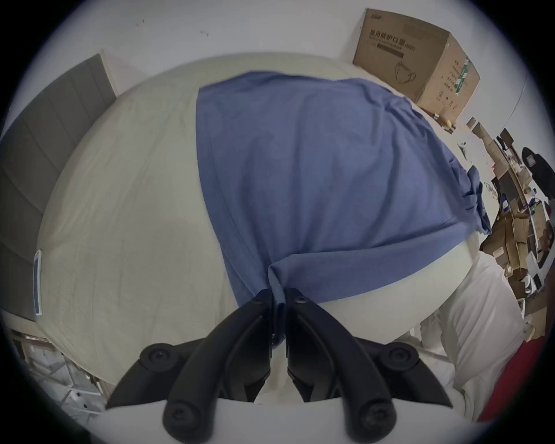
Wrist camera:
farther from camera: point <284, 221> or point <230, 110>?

Point <230, 110>.

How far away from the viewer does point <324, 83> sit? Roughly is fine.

313 millimetres.

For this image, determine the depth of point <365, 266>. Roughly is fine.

153 millimetres.

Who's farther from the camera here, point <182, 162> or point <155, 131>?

Point <155, 131>.

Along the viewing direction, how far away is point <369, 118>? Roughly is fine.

242 millimetres.

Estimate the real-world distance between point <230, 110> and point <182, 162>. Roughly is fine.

123 millimetres.

